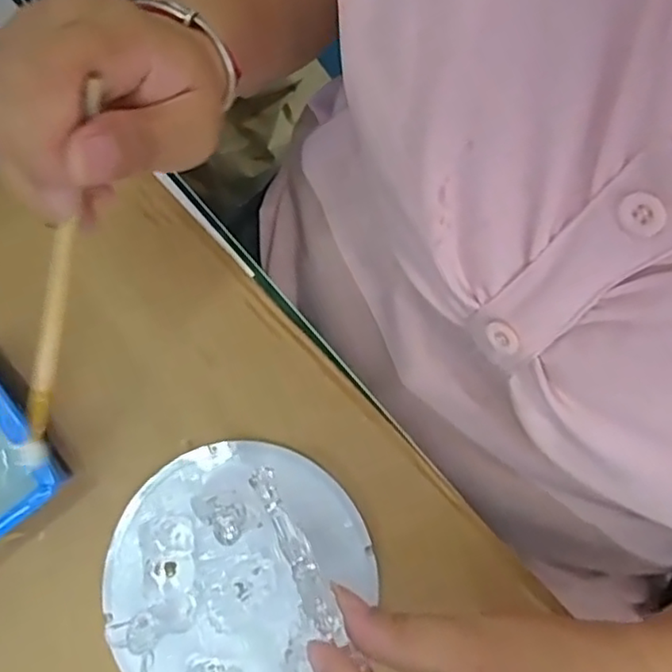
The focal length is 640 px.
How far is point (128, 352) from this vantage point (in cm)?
33.4

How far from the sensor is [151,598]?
0.991 ft

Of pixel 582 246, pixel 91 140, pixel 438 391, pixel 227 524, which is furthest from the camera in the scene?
pixel 438 391

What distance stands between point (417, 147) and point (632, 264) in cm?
9.0

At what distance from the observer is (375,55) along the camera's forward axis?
26.9 centimetres

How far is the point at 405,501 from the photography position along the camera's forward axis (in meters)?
0.349

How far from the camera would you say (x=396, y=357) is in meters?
0.385

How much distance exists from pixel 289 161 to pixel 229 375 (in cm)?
23.3

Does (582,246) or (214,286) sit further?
(214,286)

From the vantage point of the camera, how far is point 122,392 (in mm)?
333

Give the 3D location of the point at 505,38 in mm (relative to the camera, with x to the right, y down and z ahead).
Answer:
(59, -104, 218)

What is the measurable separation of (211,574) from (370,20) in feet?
0.864

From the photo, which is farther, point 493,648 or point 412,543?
point 412,543

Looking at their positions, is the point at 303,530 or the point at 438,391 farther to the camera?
the point at 438,391

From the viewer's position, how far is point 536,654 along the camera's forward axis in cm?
24.2

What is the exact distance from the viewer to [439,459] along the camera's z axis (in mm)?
406

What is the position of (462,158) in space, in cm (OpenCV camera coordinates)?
(4.8, -6.9, 24.6)

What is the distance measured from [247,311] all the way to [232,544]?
0.392 feet

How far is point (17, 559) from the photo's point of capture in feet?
1.070

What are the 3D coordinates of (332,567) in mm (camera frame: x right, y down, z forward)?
(-4, 110, 323)

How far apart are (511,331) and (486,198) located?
0.054 m

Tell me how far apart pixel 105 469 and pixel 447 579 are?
181mm

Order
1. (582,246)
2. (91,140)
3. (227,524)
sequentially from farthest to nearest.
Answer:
(227,524), (582,246), (91,140)
